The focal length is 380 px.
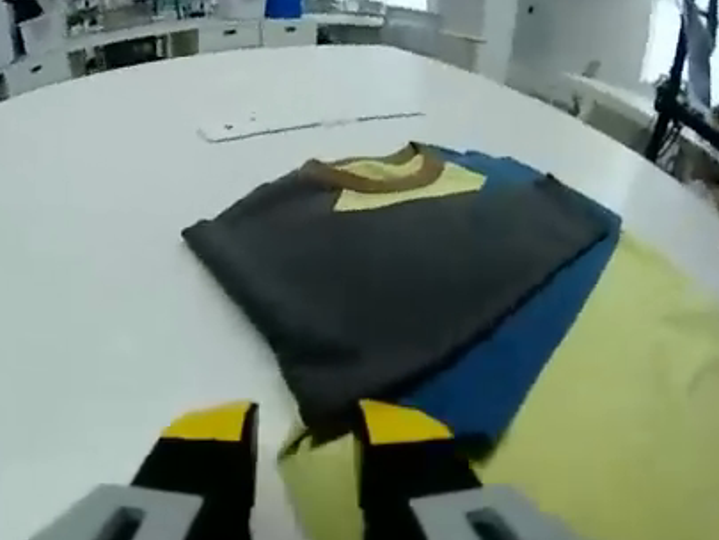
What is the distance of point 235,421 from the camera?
0.314ft

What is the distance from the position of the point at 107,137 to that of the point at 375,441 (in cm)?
43.3

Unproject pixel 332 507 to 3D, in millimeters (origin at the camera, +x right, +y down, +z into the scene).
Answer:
(-6, 87, 117)

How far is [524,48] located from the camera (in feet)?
12.580

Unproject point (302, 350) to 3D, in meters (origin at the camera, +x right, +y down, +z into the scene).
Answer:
(-0.024, 0.036, 0.162)

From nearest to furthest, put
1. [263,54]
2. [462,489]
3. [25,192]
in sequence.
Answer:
[462,489], [25,192], [263,54]

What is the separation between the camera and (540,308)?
0.211m

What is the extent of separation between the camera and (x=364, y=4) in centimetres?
428.7

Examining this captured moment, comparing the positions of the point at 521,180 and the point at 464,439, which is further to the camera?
the point at 521,180

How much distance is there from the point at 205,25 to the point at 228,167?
6.754 ft

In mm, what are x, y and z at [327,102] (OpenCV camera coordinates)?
(-39, -229, 476)

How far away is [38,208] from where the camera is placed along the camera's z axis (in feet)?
0.744

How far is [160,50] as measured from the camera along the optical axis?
2.373 m

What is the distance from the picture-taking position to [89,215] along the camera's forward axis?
229 millimetres

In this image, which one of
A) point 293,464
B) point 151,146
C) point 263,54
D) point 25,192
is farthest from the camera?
point 263,54

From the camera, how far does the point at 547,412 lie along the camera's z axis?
160 mm

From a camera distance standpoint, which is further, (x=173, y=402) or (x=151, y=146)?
(x=151, y=146)

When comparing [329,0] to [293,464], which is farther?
[329,0]

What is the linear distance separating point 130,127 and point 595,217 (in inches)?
20.43

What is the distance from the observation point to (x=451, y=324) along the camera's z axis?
187 millimetres

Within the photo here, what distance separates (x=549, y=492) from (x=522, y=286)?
12.5 cm

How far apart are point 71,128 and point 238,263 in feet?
1.299

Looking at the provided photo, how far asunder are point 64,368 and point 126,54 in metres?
3.219
